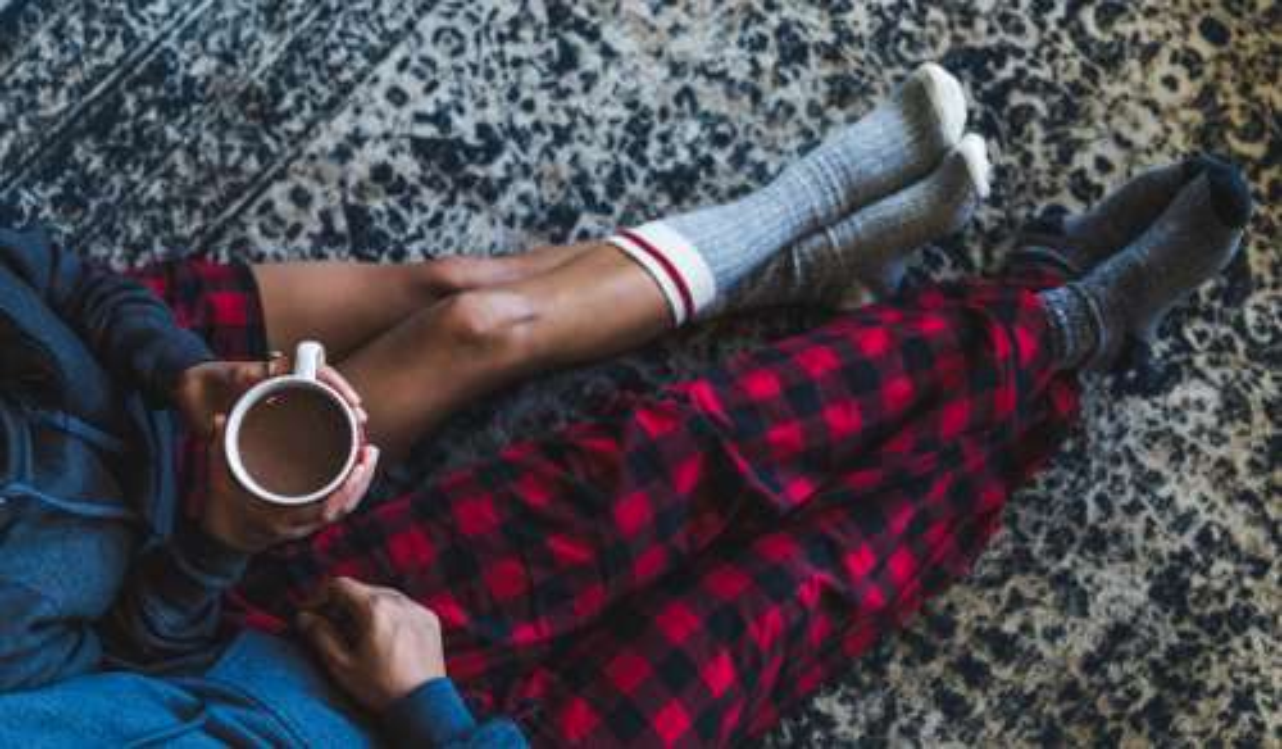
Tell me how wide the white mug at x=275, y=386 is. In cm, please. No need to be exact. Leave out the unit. 9
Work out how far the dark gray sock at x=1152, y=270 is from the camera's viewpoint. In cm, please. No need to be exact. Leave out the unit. 185
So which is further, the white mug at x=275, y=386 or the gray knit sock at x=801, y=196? gray knit sock
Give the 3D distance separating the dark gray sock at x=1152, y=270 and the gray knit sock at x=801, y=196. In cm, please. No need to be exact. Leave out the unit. 32
